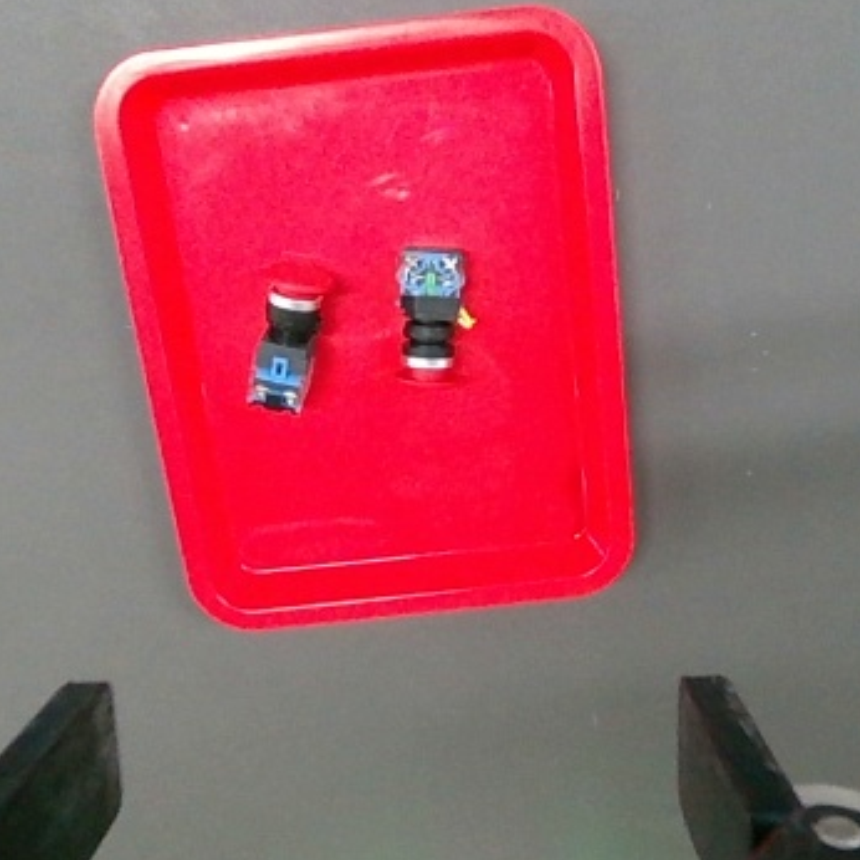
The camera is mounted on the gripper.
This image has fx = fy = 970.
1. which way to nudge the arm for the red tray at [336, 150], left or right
left
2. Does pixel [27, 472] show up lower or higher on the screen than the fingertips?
higher
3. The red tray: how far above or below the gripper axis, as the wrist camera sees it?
up by 15.5 centimeters
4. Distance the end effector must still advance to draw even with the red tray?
38.3 centimeters
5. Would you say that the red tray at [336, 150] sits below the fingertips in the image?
no
